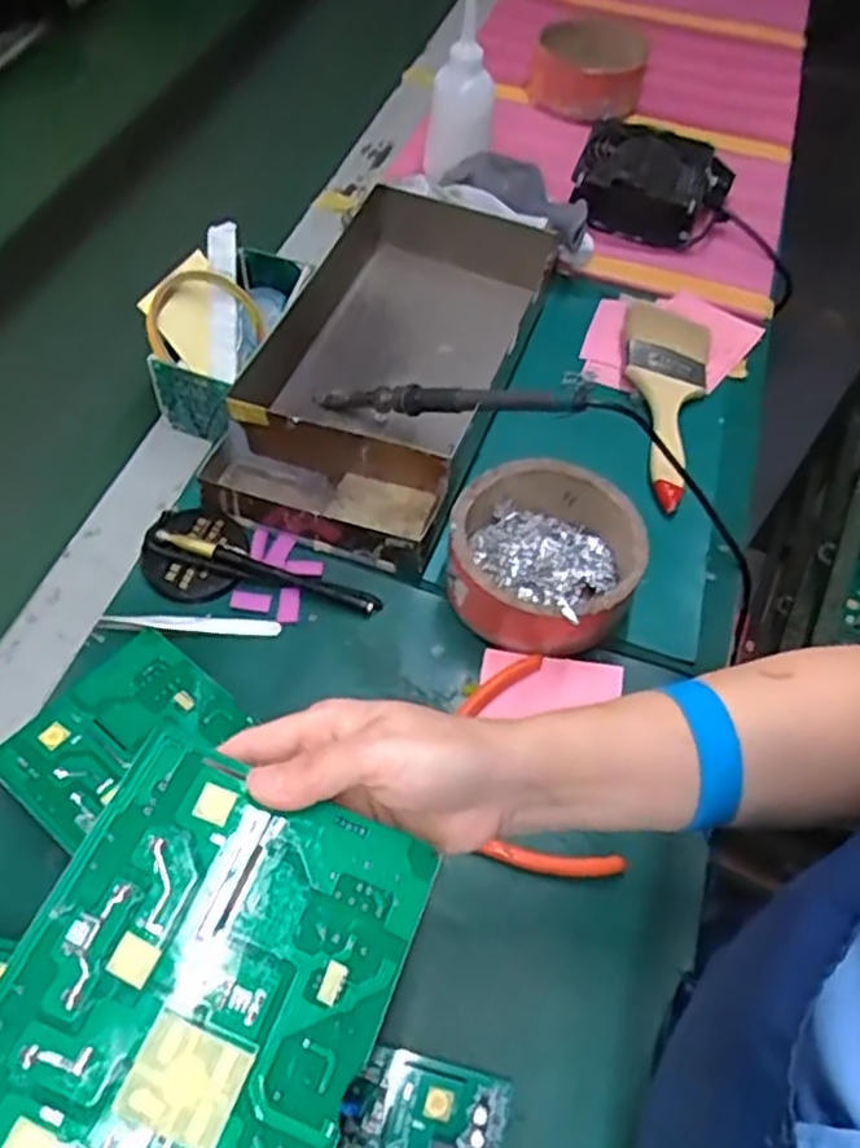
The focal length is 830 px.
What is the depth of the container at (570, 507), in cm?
53.8
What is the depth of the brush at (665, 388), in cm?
64.4
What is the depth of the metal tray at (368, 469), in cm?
62.8
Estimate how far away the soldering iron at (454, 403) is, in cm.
58.5
